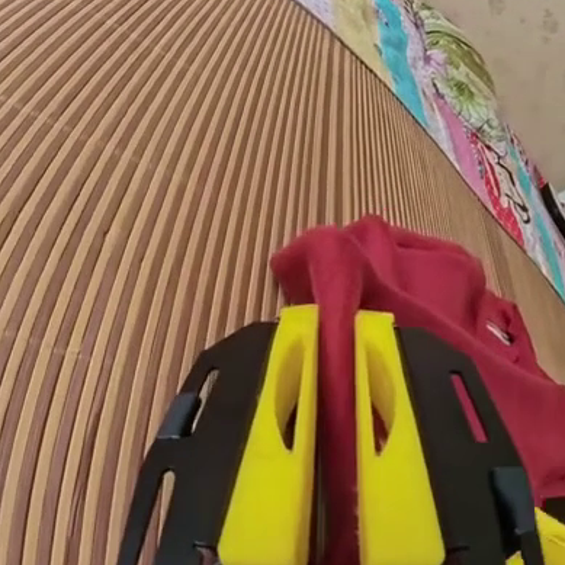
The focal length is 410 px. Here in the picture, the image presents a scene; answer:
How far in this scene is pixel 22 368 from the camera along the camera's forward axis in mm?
170

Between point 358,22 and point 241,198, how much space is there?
0.674 metres

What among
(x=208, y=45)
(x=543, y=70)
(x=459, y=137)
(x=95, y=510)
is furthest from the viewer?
(x=543, y=70)

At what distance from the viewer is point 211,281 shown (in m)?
0.262

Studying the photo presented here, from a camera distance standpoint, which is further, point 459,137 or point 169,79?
point 459,137

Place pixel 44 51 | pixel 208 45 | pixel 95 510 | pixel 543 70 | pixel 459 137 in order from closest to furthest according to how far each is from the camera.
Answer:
pixel 95 510 < pixel 44 51 < pixel 208 45 < pixel 459 137 < pixel 543 70

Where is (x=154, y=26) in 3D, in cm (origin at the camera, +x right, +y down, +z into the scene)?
(-12.3, -23.4, 33.1)

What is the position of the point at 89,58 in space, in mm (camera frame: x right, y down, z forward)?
(-149, -168, 270)

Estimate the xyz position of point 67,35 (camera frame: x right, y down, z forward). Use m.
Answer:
(-0.170, -0.189, 0.264)

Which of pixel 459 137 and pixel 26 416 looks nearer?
pixel 26 416

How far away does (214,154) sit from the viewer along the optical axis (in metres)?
0.313

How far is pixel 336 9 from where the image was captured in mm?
696

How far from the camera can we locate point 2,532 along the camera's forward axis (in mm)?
131

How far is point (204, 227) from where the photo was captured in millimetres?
276

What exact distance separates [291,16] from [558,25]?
1.526 meters

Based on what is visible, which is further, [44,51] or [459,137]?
[459,137]

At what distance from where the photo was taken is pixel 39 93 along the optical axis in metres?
0.233

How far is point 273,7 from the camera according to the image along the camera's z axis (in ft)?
1.652

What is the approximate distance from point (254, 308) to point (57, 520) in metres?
0.173

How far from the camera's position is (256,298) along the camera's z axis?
278 millimetres

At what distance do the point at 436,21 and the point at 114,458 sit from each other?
162.2 cm

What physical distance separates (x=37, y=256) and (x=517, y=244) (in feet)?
3.305

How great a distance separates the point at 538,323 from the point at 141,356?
2.775 ft
